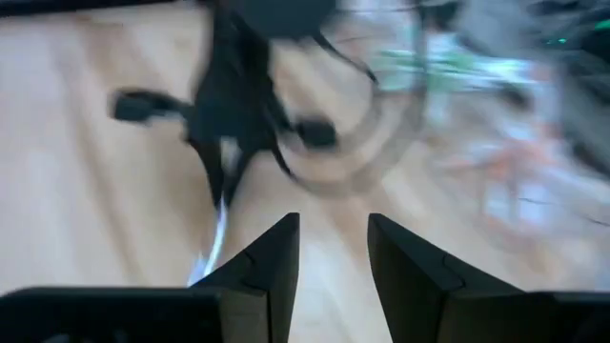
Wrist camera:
**Question:** From where this photo was taken, how far away is point (352,123)? Report lengths in inches. Just the number.
**Answer:** 15.9

**Question:** Next, the distance between point (283,34) and point (71,76). Report lengths in inches. Just the number.
**Answer:** 12.2

**Question:** What is the depth value of point (208,220)? Report lengths in inches. Just the number.
**Answer:** 11.7

**Question:** camera to point (71,76) distance pls
Report lengths in inches. Just the number.
**Answer:** 13.8

**Question:** Any idea how far point (430,151) is from point (208,220)? Report lengths in inches. Just the number.
**Answer:** 11.4

**Question:** How far do you reckon point (352,123) is from point (423,174)? Report lengths in inches. Just the number.
**Answer:** 4.3

**Question:** How far does point (430,151) lie from the point of view of this shot? Report lengths in inches. Just the number.
**Answer:** 16.0

